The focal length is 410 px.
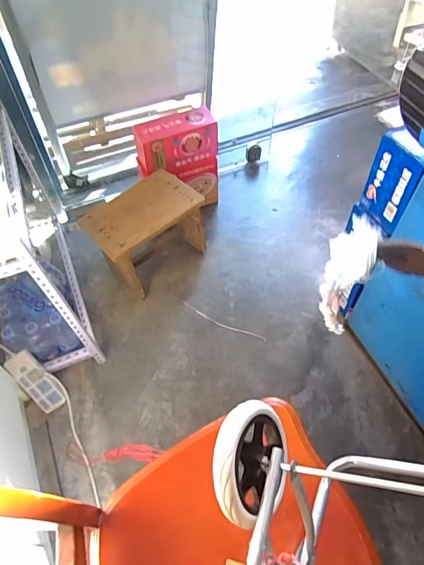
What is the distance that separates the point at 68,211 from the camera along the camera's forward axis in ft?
5.37

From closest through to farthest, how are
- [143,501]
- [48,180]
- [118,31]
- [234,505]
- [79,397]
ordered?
[234,505], [143,501], [79,397], [118,31], [48,180]

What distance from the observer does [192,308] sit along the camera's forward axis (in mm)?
1361

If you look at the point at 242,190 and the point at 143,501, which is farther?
the point at 242,190

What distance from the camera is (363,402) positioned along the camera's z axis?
118.7 cm

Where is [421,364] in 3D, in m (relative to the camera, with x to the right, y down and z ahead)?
(0.521, 0.205, 1.025)

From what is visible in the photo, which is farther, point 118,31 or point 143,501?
point 118,31

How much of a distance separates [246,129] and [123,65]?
75.3 centimetres

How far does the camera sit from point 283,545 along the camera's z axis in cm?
65.0

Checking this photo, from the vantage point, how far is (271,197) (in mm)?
1666

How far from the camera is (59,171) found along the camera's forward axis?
1685 millimetres

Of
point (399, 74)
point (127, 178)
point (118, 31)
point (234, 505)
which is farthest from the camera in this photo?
point (399, 74)

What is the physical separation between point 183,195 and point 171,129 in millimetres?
260

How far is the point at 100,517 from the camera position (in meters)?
0.67

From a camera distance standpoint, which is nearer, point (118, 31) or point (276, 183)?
point (118, 31)

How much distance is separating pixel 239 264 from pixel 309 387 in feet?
1.61

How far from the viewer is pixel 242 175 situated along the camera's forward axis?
173.3cm

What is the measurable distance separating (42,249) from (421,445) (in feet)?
4.31

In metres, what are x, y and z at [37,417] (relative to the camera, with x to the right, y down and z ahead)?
(-0.505, 0.391, 1.193)

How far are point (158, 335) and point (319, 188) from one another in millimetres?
900

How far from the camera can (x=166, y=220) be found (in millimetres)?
1225

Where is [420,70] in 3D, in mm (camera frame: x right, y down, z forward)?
(342, -348, 676)

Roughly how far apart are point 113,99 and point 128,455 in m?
1.19
